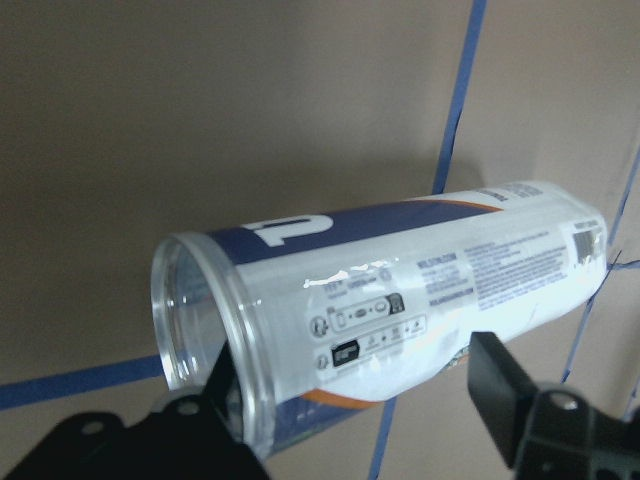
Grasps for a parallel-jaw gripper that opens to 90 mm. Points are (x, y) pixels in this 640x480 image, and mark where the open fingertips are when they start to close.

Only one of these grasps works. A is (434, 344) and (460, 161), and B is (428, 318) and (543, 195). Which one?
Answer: A

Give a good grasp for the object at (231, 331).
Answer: [[472, 333], [507, 161]]

